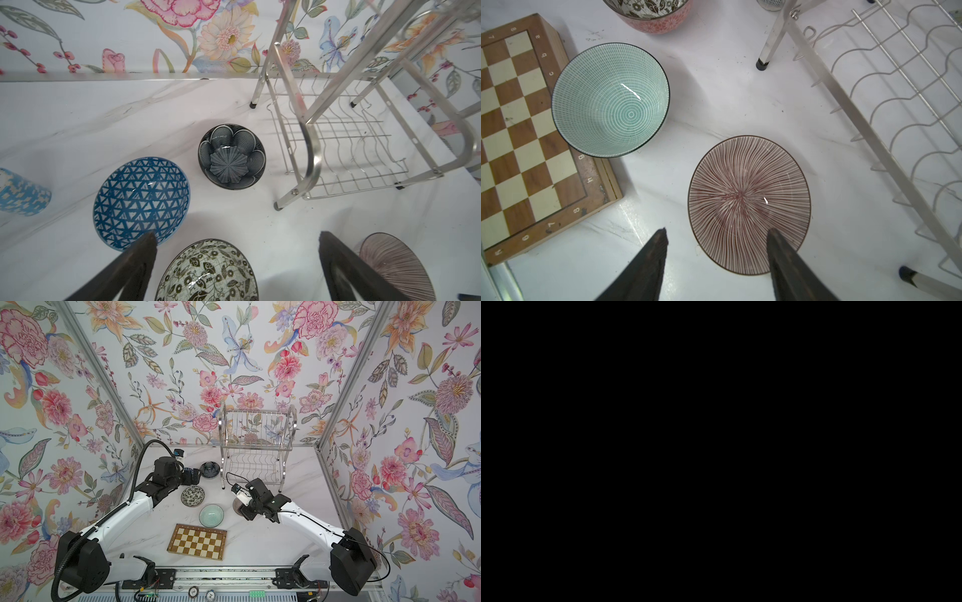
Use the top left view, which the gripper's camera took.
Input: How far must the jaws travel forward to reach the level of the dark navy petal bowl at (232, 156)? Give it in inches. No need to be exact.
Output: Approx. 9 inches.
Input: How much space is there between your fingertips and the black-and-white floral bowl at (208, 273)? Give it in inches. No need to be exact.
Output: About 8 inches straight-line.
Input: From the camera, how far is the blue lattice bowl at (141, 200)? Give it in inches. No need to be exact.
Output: That's 11 inches.
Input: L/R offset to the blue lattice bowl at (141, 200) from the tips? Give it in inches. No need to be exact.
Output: About 6 inches left, I think.
